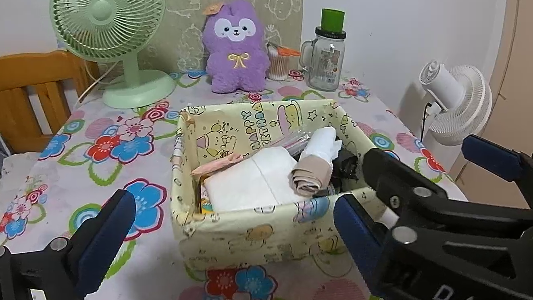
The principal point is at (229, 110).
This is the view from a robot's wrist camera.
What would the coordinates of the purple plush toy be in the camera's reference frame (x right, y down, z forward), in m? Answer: (0.002, -0.187, 0.506)
